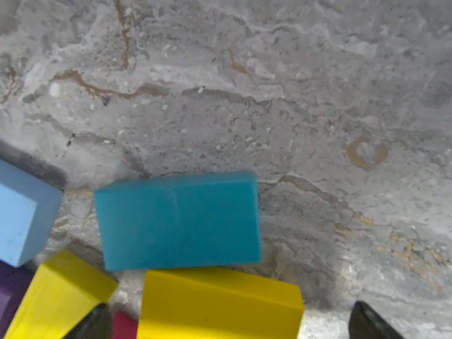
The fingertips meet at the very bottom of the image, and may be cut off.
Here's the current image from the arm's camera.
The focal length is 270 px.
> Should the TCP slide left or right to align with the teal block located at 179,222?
left
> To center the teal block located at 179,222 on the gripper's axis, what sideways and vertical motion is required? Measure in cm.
left: 2.0 cm; up: 2.6 cm
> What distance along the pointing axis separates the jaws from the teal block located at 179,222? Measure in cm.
1.7 cm
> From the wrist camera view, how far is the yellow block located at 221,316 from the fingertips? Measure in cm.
0.8 cm
